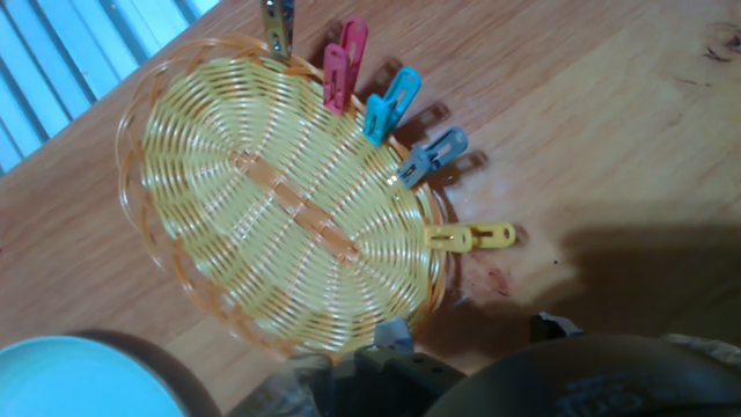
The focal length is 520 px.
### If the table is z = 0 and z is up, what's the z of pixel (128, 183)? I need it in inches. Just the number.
1.6

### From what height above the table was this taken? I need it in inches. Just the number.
12.6

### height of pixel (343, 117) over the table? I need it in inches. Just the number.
1.0

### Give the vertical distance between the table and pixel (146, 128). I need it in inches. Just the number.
1.3

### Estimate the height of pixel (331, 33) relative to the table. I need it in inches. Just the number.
0.0

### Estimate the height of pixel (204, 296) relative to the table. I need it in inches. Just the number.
1.4

